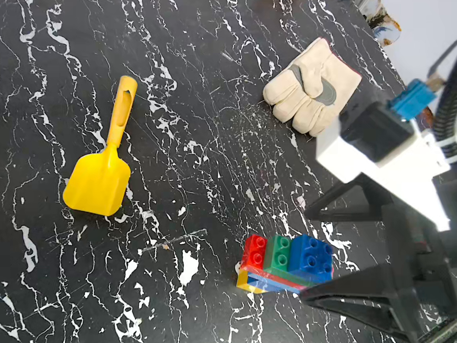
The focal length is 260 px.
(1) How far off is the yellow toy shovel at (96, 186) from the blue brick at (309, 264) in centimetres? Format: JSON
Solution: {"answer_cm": 26.0}
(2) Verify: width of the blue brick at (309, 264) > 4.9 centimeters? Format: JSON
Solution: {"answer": false}
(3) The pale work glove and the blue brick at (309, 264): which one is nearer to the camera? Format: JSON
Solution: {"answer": "blue brick"}
